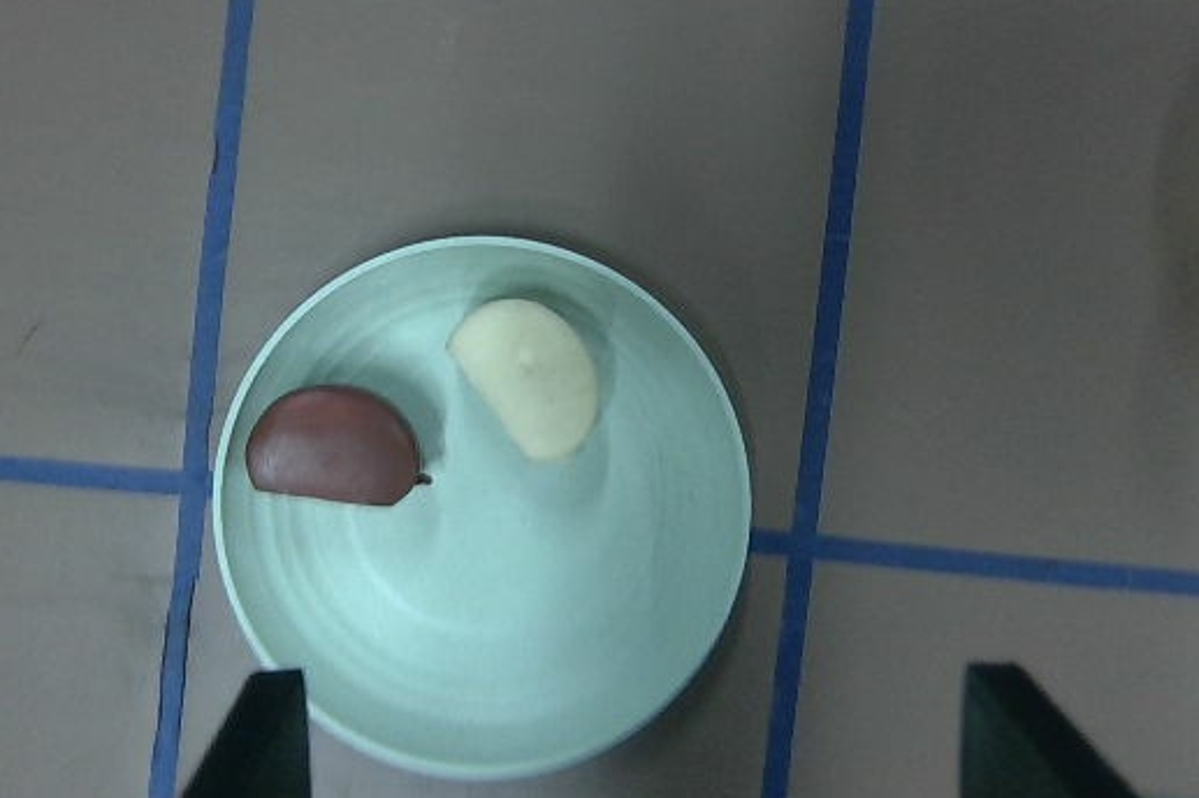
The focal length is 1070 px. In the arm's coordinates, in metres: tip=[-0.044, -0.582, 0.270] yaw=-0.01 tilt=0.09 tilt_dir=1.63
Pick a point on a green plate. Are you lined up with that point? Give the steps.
Green plate: at (495, 627)
Spot straight below the gripper: (583, 453)
Gap right in the picture ≈ -0.035 m
Gap up in the picture ≈ -0.073 m
Picture right, in the arm's axes = (cos(yaw), sin(yaw)) = (cos(-0.01), sin(-0.01)) = (1.000, -0.010)
Picture up, in the arm's axes = (-sin(yaw), cos(yaw)) = (0.010, 1.000)
Move = gap right × picture right + gap up × picture up = -0.035 × (1.000, -0.010) + (-0.073) × (0.010, 1.000) = (-0.036, -0.073) m
New position = tip + move = (-0.044, -0.582) + (-0.036, -0.073) = (-0.080, -0.655) m
Length of the move = √((-0.036)² + (-0.073)²) = 0.081 m
Lined up (within 0.02 m)? 0.081 ≥ 0.02, so no
